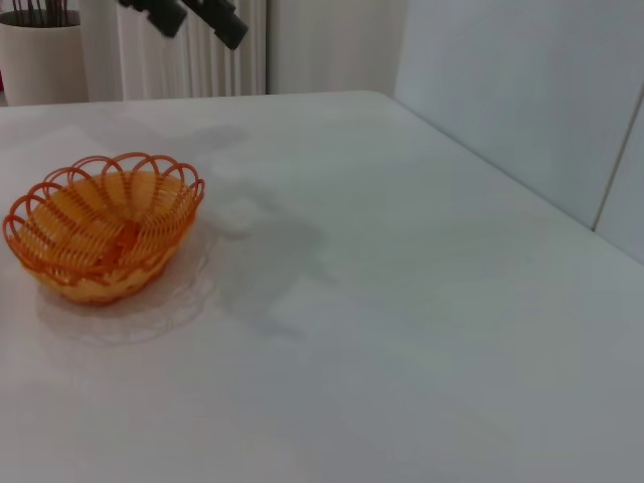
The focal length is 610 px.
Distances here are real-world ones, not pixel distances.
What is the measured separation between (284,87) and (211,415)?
1296 mm

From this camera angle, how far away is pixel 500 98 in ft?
2.166

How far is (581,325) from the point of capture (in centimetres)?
43.3

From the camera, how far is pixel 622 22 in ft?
1.676

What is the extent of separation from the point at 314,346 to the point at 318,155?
1.070ft

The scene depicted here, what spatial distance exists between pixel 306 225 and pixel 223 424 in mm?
233

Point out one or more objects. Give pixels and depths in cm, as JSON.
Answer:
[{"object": "white pot", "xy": [40, 55], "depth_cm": 150.4}]

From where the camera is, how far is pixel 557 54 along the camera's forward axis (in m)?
0.580

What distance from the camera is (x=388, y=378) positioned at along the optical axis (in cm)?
36.9

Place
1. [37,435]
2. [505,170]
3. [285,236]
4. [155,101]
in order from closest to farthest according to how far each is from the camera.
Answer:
[37,435], [285,236], [505,170], [155,101]

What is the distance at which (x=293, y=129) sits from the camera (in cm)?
74.1

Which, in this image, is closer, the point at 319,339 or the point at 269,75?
the point at 319,339

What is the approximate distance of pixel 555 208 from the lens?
600mm

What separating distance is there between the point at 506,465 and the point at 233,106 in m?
0.601

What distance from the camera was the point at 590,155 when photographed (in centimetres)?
55.8

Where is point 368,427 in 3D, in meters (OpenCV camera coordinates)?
(0.022, 0.101, 0.335)

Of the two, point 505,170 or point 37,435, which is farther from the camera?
point 505,170

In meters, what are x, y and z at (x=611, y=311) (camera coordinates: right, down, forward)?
(0.208, 0.050, 0.452)
